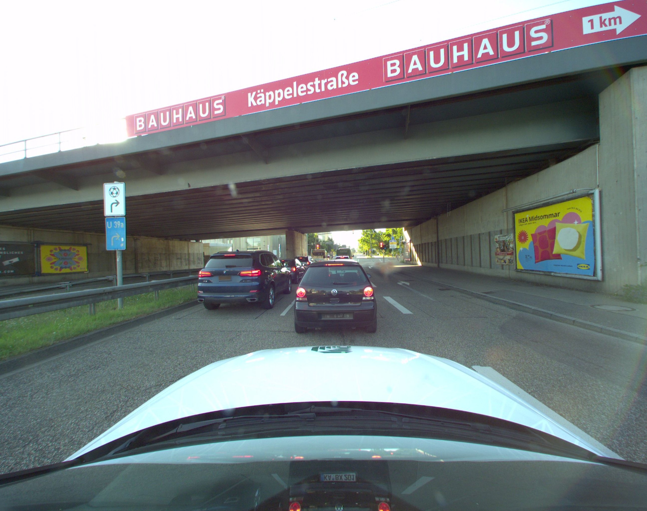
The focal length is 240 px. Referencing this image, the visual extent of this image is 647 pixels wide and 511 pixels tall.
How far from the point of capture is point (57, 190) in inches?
577

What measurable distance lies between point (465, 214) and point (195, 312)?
653 inches

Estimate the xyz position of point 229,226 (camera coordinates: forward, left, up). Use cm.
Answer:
(2579, 1053, 293)

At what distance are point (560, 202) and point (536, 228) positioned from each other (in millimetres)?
1434

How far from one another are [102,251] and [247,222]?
16900 mm

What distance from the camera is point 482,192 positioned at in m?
15.1

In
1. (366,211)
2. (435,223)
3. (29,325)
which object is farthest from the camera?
(435,223)

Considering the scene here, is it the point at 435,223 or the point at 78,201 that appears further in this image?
the point at 435,223

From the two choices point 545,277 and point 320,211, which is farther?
point 320,211

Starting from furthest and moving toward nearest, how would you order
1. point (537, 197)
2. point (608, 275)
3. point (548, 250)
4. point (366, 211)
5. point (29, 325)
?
point (366, 211) → point (537, 197) → point (548, 250) → point (608, 275) → point (29, 325)

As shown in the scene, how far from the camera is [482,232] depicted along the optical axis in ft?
46.5

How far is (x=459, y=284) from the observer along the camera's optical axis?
1096cm

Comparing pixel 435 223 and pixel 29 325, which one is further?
pixel 435 223

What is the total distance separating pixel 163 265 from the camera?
1357 inches

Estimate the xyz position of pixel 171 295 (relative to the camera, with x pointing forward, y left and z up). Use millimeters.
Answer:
(8699, 5634, -1484)

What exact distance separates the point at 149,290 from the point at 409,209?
61.2ft

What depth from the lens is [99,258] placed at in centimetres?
2581

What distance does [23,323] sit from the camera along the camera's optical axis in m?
5.19

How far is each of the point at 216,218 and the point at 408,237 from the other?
2388 cm

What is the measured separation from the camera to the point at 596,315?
5.28m

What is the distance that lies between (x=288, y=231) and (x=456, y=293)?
23.5 meters

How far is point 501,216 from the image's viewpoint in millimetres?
12231

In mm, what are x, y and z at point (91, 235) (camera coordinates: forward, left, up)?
(25112, 24572, 1892)
